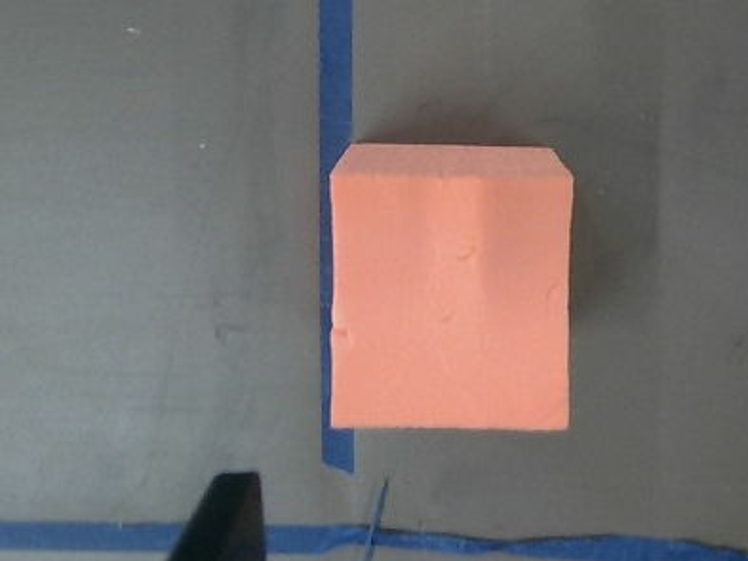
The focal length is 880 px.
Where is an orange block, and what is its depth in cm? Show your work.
Location: (450, 232)
Opposite edges: (334, 287), (568, 287)
Size in the image = 568 - 334 = 234 px
Actual size ≈ 5.5 cm
Depth = focal length · actual size / size in the image = 880 · 5.5 / 234 = 20.7 cm
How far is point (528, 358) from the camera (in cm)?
21.2
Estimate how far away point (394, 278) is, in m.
0.21
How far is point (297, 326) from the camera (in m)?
0.27
